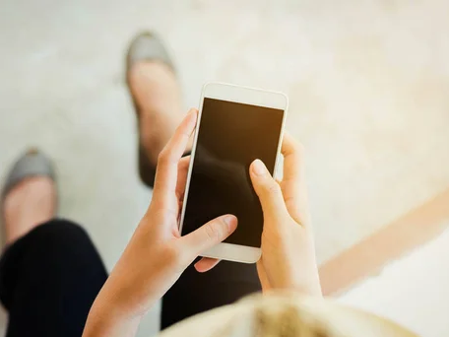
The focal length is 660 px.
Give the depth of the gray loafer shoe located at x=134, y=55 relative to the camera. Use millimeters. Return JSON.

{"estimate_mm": 1055}

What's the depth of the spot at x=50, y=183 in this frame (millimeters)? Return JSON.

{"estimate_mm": 1039}

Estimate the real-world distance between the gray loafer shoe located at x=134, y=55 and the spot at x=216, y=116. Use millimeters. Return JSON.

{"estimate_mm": 311}

